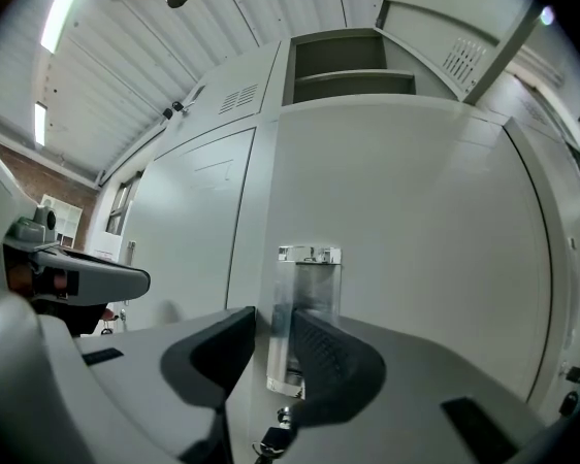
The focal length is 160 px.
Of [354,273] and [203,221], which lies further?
[203,221]

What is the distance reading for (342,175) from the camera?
118 mm

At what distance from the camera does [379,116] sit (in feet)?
0.405

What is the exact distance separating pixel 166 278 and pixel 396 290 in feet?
0.713

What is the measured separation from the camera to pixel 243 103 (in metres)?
0.194

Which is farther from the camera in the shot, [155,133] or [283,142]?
[155,133]

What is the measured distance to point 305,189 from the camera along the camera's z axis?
12.3cm

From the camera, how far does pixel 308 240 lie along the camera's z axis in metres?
0.113

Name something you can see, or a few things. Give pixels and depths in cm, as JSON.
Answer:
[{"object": "chrome handle", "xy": [308, 307], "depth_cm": 11.0}]

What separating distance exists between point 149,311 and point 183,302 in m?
0.080

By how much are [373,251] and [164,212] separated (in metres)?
0.243

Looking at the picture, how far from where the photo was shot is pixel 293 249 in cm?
12.2

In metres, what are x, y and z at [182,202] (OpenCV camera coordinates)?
(-0.135, -0.037, 0.168)

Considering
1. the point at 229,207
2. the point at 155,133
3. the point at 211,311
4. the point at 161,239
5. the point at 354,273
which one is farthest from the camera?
the point at 155,133

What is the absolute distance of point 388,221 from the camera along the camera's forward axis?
99 millimetres

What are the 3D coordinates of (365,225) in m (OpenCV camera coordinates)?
(0.053, -0.005, 0.103)

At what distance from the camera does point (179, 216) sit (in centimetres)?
16.3

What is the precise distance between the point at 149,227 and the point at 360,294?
27.4cm
